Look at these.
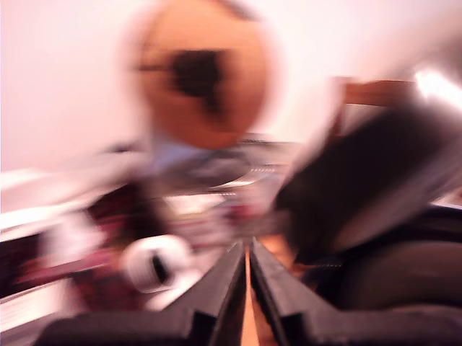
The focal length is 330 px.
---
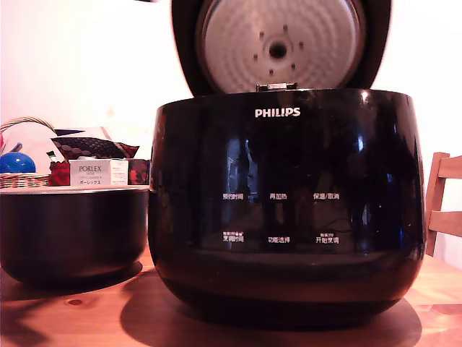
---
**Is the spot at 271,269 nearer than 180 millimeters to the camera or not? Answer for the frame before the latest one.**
Yes.

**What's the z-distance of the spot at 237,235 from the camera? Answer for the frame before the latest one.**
Roughly 575 millimeters.

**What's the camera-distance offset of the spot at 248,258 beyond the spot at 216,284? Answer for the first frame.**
Around 23 millimeters deeper.

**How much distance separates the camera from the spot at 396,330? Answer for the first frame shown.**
About 53 millimeters from the camera.

